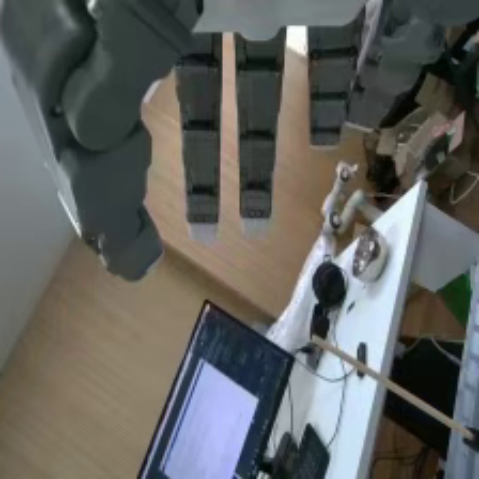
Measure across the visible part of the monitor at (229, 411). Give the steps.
True span ≈ 32.7 cm
Opposite edges: (171, 389), (271, 427)
Apparent span = sqrt((271 - 171)^2 + (427 - 389)^2) = 107 px
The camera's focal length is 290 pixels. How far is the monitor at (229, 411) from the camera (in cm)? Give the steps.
Distance from the camera = focal length * true span / apparent span = 290 * 32.7 / 107 = 88.6 cm
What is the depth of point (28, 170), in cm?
210.1
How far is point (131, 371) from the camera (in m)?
2.497
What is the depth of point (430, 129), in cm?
198.7
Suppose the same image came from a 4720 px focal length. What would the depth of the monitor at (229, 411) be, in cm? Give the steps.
Distance from the camera = focal length * true span / apparent span = 4720 * 32.7 / 107 = 1442.5 cm
